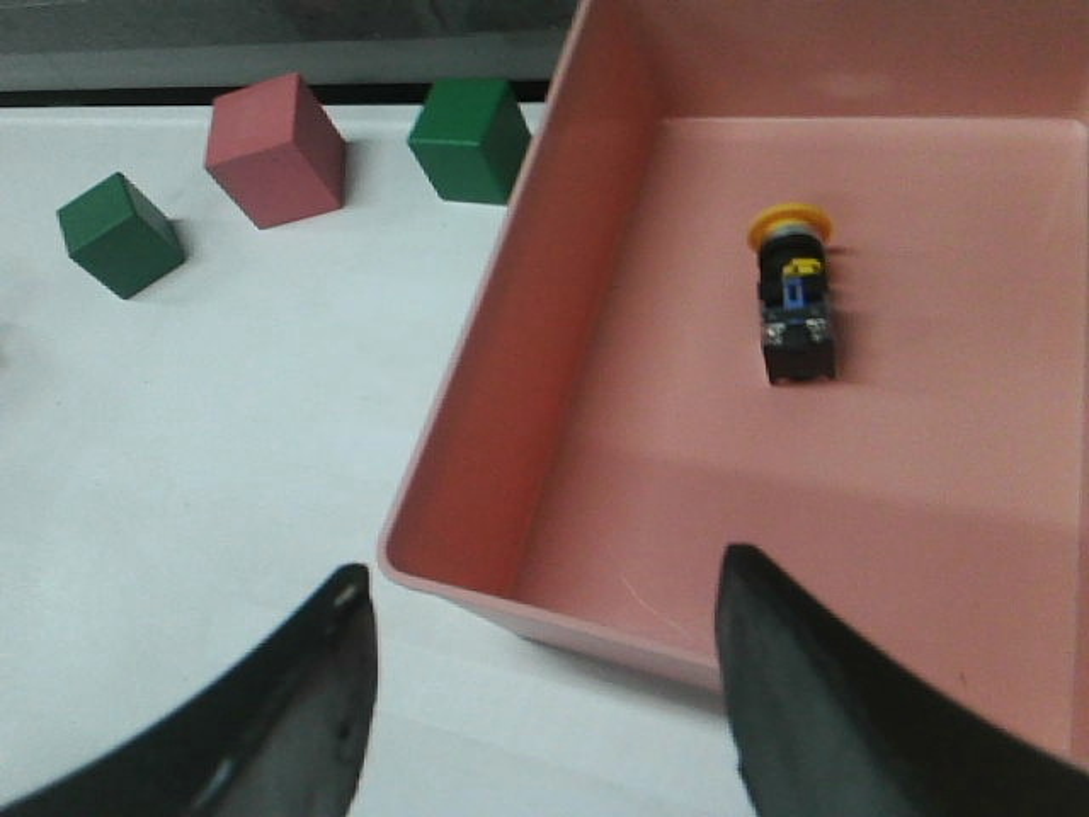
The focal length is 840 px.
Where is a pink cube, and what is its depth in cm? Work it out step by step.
Position in the image: (274, 154)
Opposite edges: (208, 170), (339, 134)
Span in pixels = √((339 - 208)² + (170 - 134)²) = 136 px
Real span ≈ 8.7 cm
Distance = focal length · real span / span in pixels = 840 · 8.7 / 136 = 53.7 cm
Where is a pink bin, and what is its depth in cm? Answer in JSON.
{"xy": [610, 438], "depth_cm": 39.4}
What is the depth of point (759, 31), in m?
0.41
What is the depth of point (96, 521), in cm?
46.7
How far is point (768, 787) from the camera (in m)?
0.10
